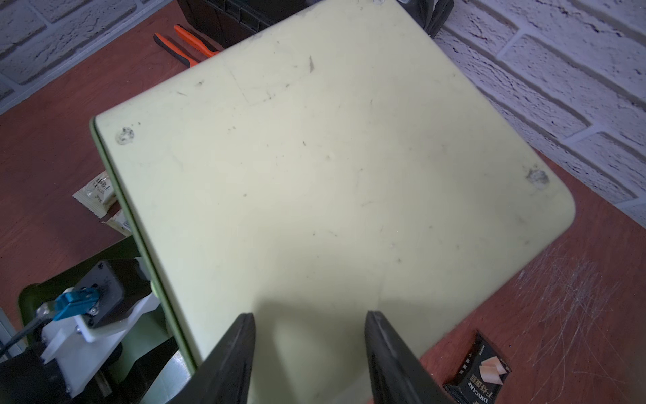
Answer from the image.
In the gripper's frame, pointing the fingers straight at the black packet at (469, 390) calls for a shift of 7.6 in to the right and 9.2 in down.
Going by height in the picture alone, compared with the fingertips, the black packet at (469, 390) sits lower.
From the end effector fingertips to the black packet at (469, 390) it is 12.4 in.
